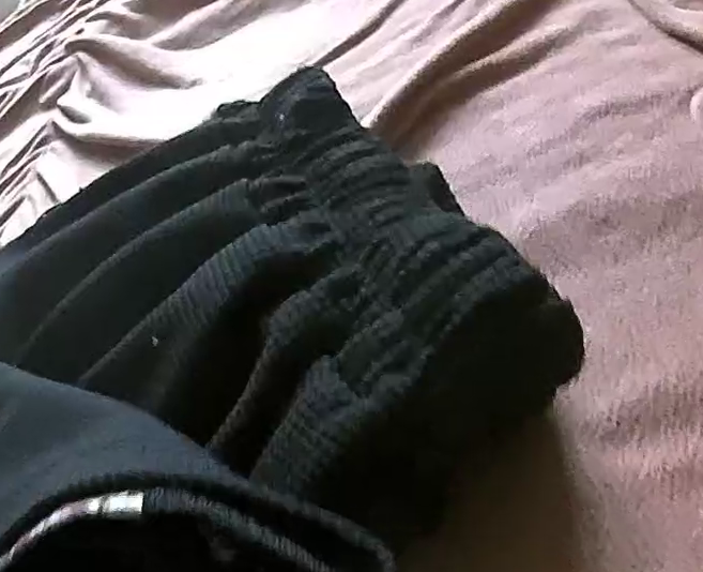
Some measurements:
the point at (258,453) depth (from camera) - 142 mm
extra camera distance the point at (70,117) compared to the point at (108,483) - 373 mm
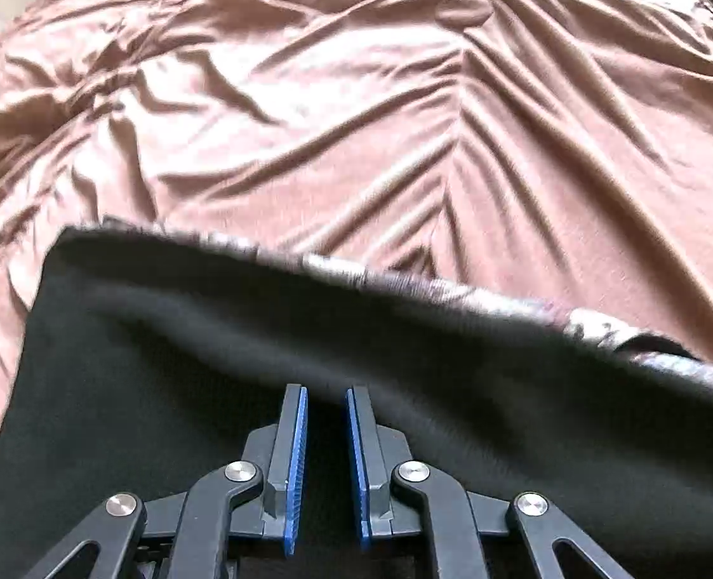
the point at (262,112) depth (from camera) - 267 mm
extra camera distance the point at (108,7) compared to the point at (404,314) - 290 mm
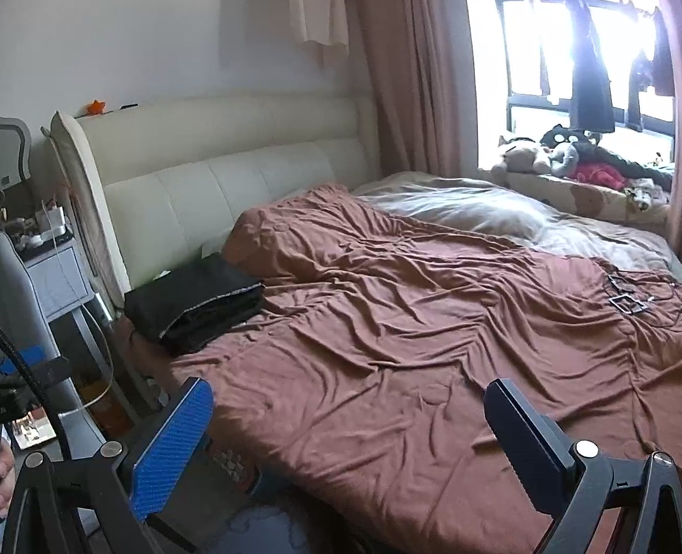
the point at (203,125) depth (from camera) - 1076 mm
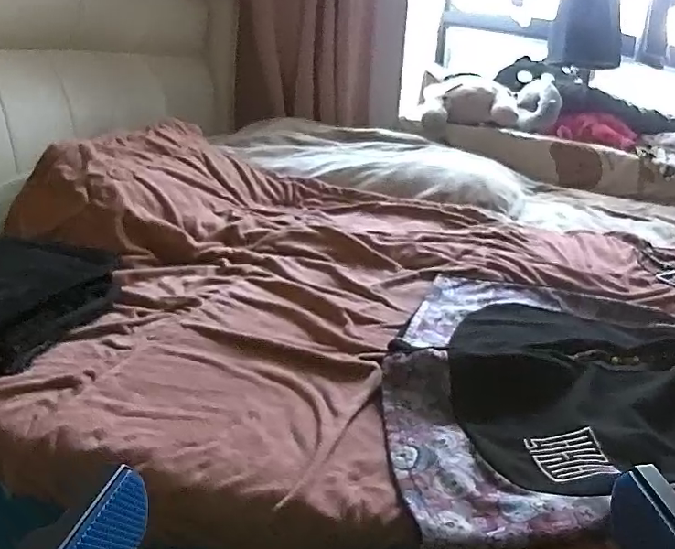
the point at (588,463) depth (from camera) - 434 mm
